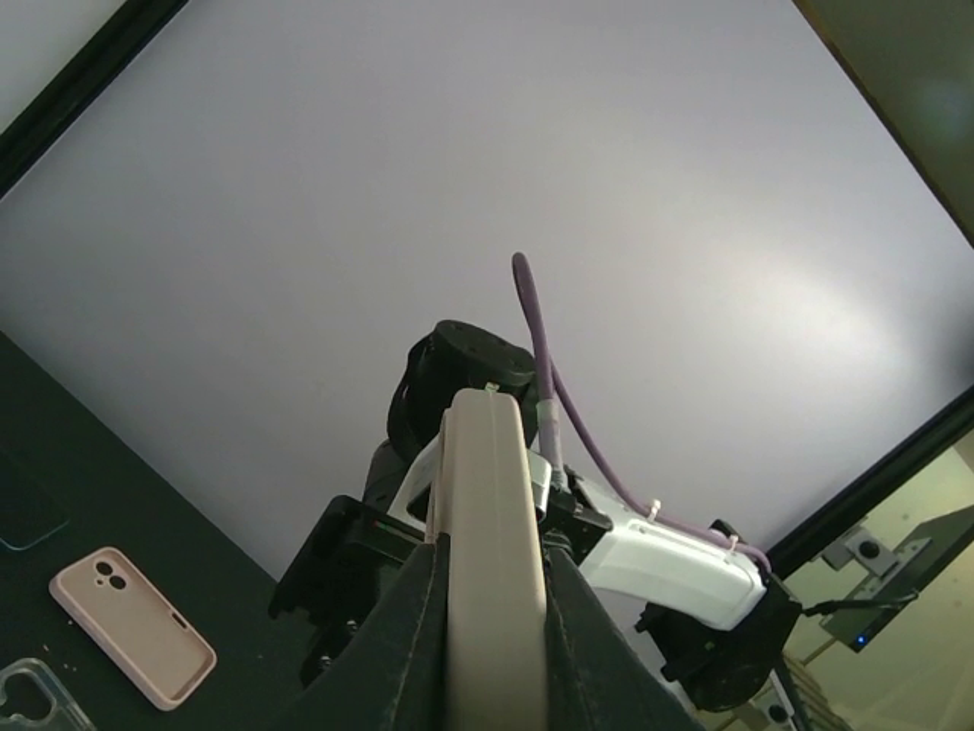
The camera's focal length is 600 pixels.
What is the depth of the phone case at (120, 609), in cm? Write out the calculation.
Real size ~ 15.3 cm
Edge pixels: (76, 562), (195, 689)
Apparent size = sqrt((195 - 76)**2 + (689 - 562)**2) = 174 px
Distance = focal length * real size / apparent size = 600 * 15.3 / 174 = 52.8 cm
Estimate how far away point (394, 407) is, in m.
0.324
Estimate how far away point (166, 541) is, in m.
0.633
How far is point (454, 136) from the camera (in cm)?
70.7
